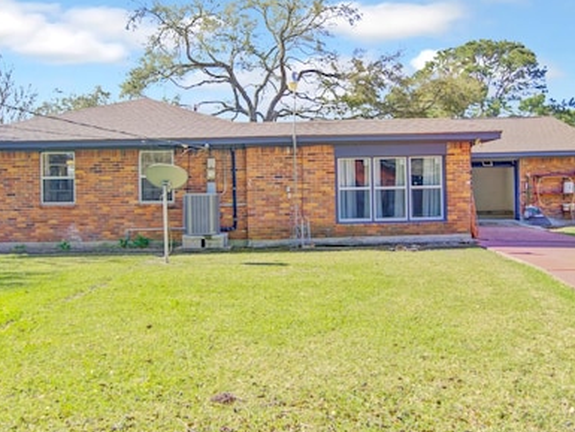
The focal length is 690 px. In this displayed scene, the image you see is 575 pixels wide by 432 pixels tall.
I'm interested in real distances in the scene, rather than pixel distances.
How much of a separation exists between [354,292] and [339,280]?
41.8 inches

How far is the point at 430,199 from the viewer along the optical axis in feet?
51.4

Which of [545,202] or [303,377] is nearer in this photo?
[303,377]

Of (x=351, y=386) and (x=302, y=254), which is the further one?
(x=302, y=254)

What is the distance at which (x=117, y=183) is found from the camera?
15.6m

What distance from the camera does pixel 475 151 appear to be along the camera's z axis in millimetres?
22524

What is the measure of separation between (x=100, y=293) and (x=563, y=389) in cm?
597

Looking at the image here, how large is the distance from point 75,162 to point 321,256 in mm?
6277

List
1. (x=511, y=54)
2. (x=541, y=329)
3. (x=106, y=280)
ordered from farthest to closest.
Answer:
1. (x=511, y=54)
2. (x=106, y=280)
3. (x=541, y=329)

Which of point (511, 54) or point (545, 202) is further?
point (511, 54)

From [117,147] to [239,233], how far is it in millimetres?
3379

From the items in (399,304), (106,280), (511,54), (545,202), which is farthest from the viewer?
(511,54)

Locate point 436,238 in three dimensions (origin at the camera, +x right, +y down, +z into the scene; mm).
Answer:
(3338, 493, 15444)

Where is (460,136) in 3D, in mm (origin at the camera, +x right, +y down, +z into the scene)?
(3815, -1748, 15096)

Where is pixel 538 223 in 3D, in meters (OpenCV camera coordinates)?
(7.70, 0.22, 21.17)

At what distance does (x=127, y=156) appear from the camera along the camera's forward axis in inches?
615

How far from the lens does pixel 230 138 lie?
1528cm

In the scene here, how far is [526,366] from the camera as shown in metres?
5.34

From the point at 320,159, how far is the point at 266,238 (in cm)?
215

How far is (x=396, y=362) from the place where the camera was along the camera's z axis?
5469 mm

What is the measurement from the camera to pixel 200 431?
4.08 metres

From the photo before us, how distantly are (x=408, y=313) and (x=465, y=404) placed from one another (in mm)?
2917

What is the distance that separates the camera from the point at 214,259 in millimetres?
13035
